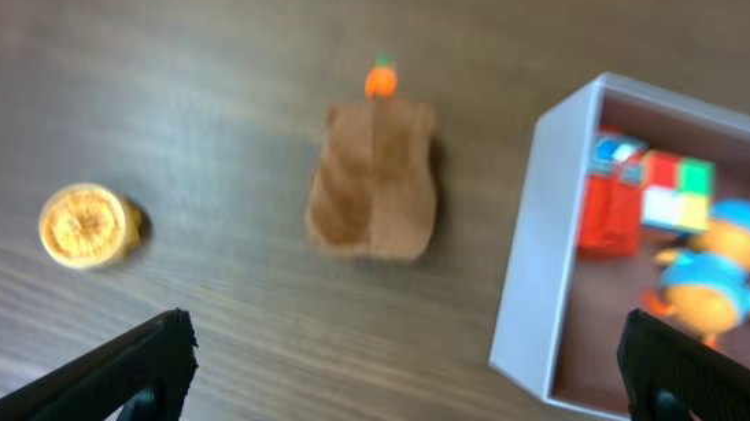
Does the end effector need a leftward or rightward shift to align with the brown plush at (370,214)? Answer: Left, that's it.
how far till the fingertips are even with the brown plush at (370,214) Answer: 142 mm from the fingertips.
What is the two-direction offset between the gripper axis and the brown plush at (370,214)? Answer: It's 21 mm to the left and 56 mm down.
